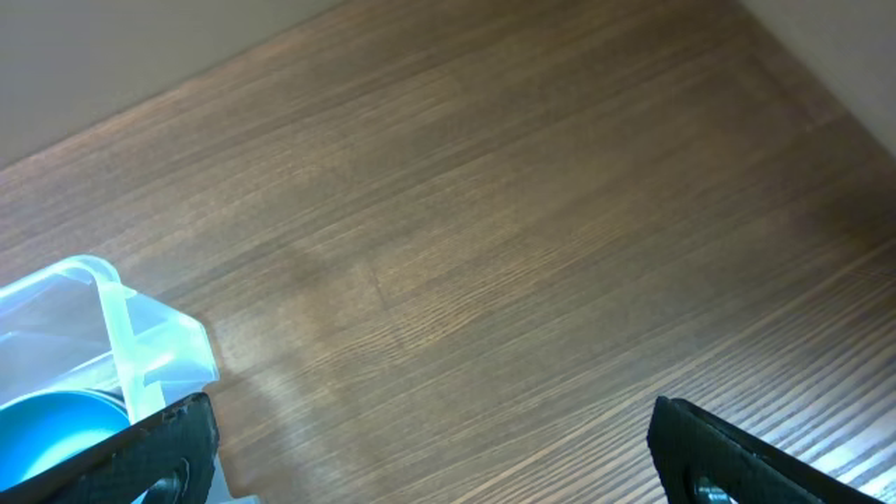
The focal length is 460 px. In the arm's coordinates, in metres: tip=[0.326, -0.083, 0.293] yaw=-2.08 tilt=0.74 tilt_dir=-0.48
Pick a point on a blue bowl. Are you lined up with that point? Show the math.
Blue bowl: pixel (53, 422)
Going straight down, the gripper lands at: (457, 401)
Gap right in the image ≈ -0.312 m
Gap up in the image ≈ -0.017 m
Image right, in the arm's axes = (cos(yaw), sin(yaw)) = (cos(-2.08), sin(-2.08)) = (-0.487, -0.873)
Image up, in the arm's axes = (-sin(yaw), cos(yaw)) = (0.873, -0.487)
Move = gap right × image right + gap up × image up = -0.312 × (-0.487, -0.873) + (-0.017) × (0.873, -0.487) = (0.137, 0.281) m
Target = tip + move = (0.326, -0.083) + (0.137, 0.281) = (0.463, 0.198) m
Distance to move = √(0.137² + 0.281²) = 0.313 m
Lined up (within 0.02 m)? 0.313 ≥ 0.02, so no
